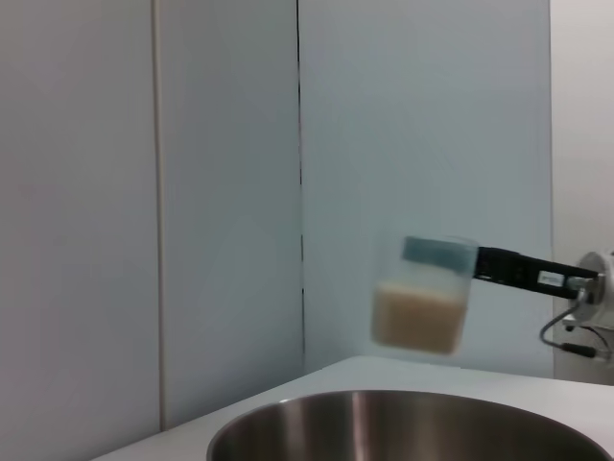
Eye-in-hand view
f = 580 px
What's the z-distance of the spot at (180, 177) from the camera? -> 26.3 inches
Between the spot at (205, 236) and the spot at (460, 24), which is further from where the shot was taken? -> The spot at (460, 24)
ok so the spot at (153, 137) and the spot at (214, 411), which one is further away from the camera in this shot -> The spot at (214, 411)
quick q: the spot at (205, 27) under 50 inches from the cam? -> Yes
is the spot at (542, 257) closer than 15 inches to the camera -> No
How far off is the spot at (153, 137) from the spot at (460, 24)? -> 19.2 inches
